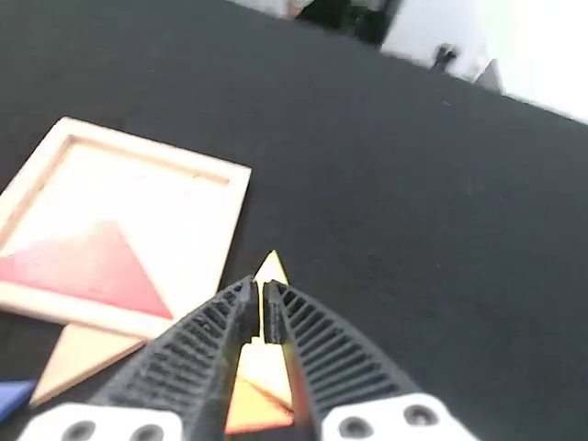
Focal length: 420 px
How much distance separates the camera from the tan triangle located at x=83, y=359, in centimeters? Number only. 18.1
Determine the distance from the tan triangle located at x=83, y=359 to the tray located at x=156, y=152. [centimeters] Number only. 12.3
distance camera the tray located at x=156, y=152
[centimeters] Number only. 25.3
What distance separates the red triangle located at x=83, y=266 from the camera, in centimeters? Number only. 20.5
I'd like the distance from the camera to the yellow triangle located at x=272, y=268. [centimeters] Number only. 22.0
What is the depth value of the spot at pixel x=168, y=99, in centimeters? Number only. 28.5
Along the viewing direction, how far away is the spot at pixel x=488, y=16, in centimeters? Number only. 84.4
